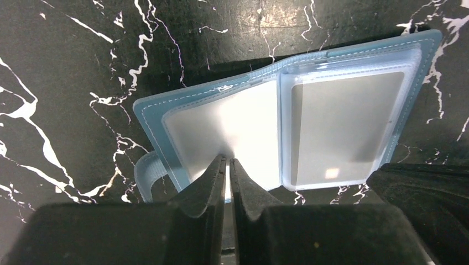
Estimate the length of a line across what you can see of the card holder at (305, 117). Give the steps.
Actual size ≈ 15.9 cm
Edge pixels: (154, 152), (412, 103)
Apparent size = √((412 - 154)² + (152 - 103)²) = 263 px
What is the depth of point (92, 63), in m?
0.11
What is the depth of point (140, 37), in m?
0.11
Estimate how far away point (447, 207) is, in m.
0.11
